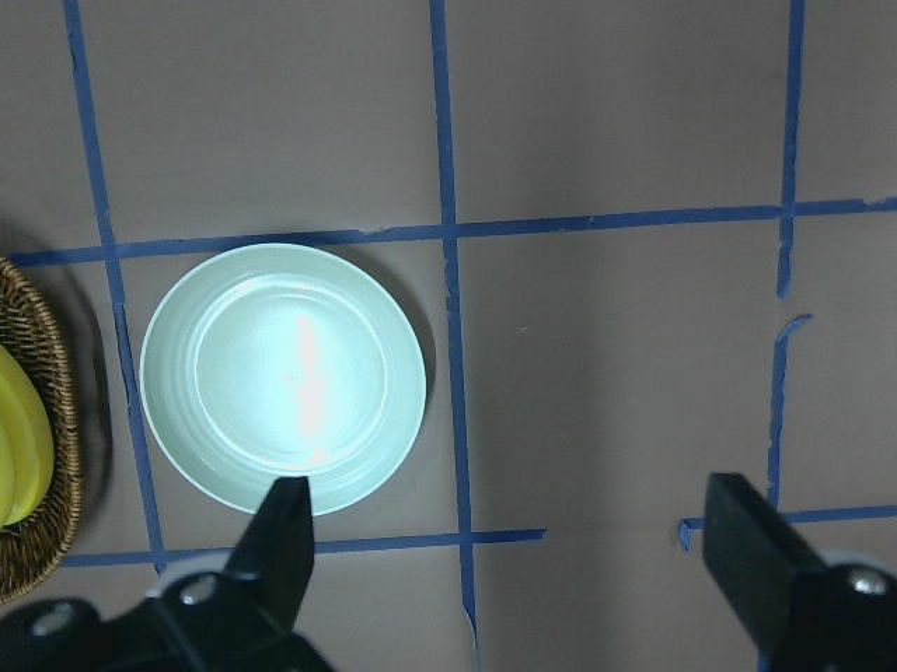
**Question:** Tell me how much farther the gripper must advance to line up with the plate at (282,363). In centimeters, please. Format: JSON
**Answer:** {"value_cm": 30}

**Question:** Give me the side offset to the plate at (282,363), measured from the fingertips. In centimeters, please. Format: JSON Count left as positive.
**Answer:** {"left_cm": 15}

